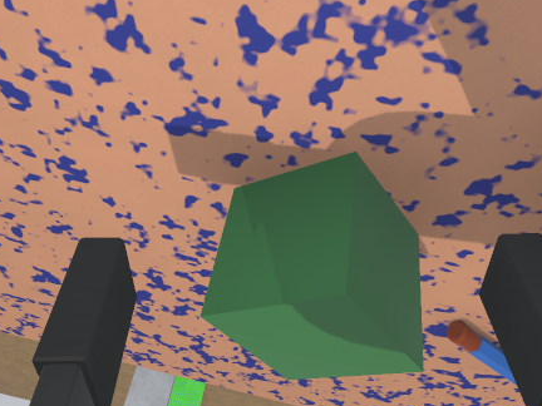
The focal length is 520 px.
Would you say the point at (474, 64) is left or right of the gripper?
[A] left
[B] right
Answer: [B]
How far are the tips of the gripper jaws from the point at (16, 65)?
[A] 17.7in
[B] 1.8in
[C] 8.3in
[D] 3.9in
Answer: [D]
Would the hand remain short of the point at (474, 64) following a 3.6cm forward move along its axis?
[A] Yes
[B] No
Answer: [B]
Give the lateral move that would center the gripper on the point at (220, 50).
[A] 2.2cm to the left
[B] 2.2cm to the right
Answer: [A]
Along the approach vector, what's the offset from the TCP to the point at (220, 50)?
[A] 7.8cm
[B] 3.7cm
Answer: [B]
